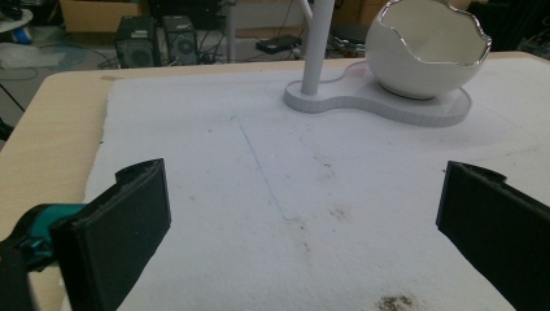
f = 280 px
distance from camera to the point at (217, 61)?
roughly 1.948m
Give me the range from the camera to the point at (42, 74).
roughly 1.696m
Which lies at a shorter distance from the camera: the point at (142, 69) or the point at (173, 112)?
the point at (173, 112)
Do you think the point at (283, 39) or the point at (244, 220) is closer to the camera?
the point at (244, 220)
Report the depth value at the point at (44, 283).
roughly 0.166m
